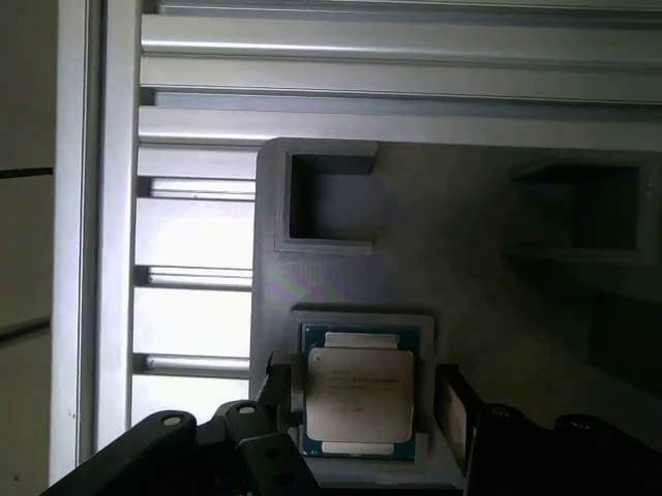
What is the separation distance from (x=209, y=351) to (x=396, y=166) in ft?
0.378

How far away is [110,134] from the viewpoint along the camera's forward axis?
0.588 ft

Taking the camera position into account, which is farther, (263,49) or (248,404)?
(263,49)

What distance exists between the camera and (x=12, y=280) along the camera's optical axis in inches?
39.43

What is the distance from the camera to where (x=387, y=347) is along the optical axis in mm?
161

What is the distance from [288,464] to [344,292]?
0.097m

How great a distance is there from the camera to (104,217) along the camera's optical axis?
0.181 meters

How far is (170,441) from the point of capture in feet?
0.302

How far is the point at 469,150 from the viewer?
0.567 feet

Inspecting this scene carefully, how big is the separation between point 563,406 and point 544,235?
0.245 feet

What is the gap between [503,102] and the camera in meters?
0.178

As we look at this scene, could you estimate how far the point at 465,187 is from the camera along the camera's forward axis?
17.2cm

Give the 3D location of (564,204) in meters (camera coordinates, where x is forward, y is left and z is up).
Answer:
(0.172, -0.098, 0.021)

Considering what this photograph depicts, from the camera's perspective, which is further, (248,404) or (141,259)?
(141,259)

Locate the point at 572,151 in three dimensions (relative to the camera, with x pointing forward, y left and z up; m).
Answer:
(0.137, -0.081, 0.034)

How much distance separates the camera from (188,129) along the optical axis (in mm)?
179

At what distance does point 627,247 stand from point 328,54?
0.457 ft

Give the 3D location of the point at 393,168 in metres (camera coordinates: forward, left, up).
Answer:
(0.173, -0.026, 0.036)

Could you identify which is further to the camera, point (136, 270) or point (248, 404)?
point (136, 270)

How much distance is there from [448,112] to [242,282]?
117 mm

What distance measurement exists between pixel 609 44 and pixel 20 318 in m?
1.250
